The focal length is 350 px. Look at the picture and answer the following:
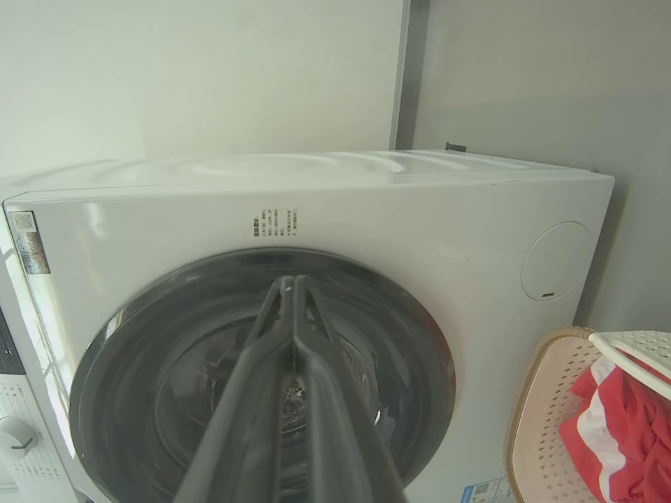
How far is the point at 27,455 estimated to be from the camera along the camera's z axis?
410 millimetres

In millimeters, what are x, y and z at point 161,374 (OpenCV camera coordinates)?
(-213, 151, 394)

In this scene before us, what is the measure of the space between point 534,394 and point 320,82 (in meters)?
0.76

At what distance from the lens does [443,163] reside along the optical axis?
21.60 inches

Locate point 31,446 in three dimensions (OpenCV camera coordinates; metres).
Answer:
(-0.411, 0.262, 0.401)

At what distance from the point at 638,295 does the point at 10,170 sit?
3.889 feet

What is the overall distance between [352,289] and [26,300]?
35.9 cm

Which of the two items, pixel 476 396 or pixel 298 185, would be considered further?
pixel 476 396

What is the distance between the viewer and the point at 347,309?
396mm

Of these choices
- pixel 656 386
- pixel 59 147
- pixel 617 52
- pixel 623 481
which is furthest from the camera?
pixel 59 147

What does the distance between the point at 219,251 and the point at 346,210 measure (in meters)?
0.14

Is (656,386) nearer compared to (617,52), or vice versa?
(656,386)

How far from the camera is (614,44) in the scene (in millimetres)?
450

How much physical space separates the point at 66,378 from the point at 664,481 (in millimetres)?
651

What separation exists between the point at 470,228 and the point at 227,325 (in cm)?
30.6

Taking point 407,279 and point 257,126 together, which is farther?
point 257,126

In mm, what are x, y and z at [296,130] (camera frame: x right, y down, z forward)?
(-98, -293, 851)

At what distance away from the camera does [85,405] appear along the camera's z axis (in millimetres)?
354

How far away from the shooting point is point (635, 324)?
429 mm

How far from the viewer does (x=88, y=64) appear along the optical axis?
708 millimetres

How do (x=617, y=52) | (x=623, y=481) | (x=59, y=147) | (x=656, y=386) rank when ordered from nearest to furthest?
1. (x=656, y=386)
2. (x=623, y=481)
3. (x=617, y=52)
4. (x=59, y=147)

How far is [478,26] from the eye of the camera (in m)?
0.71

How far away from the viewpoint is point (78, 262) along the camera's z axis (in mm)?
329
